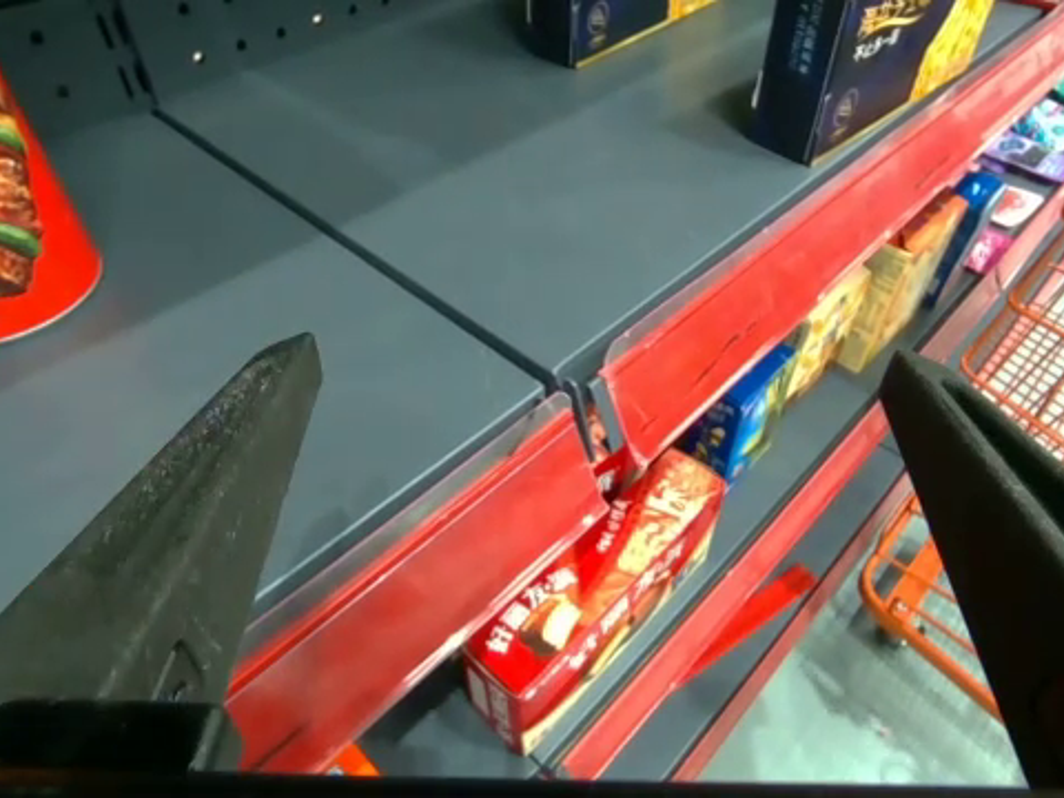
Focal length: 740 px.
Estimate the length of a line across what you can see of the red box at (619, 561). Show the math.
Physical size ≈ 25.4 cm
Edges: (484, 713), (705, 467)
Size in the image = √((705 − 484)² + (713 − 467)²) = 331 px
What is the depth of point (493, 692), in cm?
51.5
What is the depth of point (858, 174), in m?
0.34
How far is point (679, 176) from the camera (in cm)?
32.6
